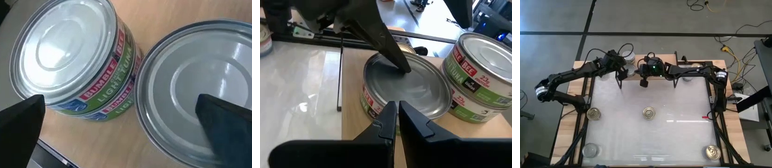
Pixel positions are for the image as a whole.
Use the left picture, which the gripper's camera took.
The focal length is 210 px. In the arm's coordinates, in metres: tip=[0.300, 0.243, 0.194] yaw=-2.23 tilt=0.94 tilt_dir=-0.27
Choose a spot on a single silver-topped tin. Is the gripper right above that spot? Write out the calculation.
Single silver-topped tin: at (216, 90)
Going straight down, the gripper lands at: (134, 111)
Offset right in the picture ≈ 0.046 m
Offset up in the picture ≈ 0.005 m
Picture right, in the arm's axes = (cos(yaw), sin(yaw)) = (cos(-2.23), sin(-2.23)) = (-0.612, -0.790)
Picture up, in the arm's axes = (-sin(yaw), cos(yaw)) = (0.790, -0.612)
Move = offset right × picture right + offset up × picture up = 0.046 × (-0.612, -0.790) + 0.005 × (0.790, -0.612) = (-0.024, -0.039) m
Goal = tip + move = (0.300, 0.243) + (-0.024, -0.039) = (0.276, 0.204) m
Length of the move = √((-0.024)² + (-0.039)²) = 0.046 m
Lined up (within 0.02 m)? 0.046 ≥ 0.02, so no
